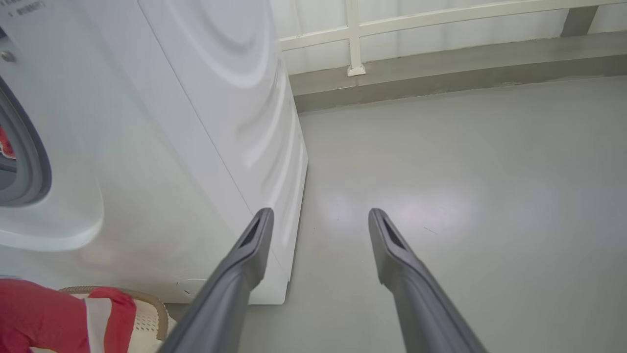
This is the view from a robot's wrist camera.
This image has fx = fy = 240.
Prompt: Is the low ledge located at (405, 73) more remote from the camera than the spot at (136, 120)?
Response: Yes

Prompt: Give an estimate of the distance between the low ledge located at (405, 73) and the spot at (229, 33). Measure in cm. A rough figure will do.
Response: I get 76 cm.

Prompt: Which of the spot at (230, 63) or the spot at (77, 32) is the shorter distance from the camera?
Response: The spot at (77, 32), it seems.

